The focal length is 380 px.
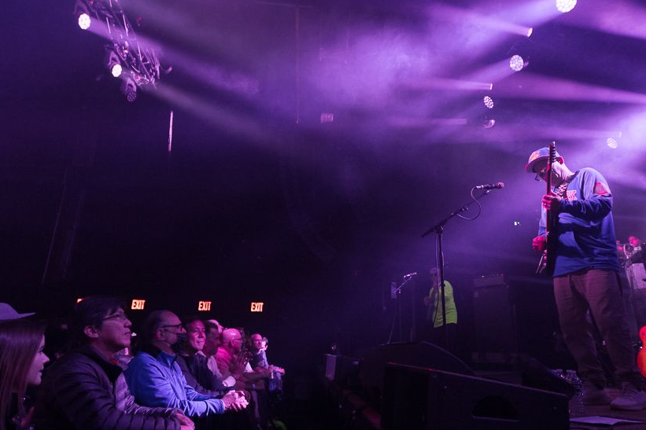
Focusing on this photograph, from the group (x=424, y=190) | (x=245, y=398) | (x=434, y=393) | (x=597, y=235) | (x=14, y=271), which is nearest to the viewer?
(x=434, y=393)

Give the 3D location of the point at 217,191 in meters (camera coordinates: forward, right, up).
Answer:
(9.97, -2.60, 0.58)

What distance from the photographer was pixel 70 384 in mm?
2242

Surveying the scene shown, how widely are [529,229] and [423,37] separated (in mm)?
4718

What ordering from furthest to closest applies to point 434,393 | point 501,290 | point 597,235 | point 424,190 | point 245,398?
point 424,190
point 501,290
point 245,398
point 597,235
point 434,393

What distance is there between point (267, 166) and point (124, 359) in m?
6.06

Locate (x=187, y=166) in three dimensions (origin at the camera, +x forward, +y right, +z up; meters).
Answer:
(9.68, -3.23, 1.17)

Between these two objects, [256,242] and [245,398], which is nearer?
[245,398]

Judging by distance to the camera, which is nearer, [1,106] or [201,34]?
[201,34]

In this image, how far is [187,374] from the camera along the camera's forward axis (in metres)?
4.39

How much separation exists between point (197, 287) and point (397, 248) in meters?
5.44

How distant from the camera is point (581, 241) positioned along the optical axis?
9.02 ft

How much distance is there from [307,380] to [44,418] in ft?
26.8

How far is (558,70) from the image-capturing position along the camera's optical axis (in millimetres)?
5811

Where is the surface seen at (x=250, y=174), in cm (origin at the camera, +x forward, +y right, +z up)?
(992, -177, 102)

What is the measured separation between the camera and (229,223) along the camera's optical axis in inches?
402

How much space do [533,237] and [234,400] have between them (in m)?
6.77

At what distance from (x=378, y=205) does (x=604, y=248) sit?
4.99 meters

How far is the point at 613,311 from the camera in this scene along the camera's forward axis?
2.50m

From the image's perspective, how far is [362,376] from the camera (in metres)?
2.73

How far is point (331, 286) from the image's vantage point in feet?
34.6

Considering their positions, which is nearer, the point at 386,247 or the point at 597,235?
the point at 597,235

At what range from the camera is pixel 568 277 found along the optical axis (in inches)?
110
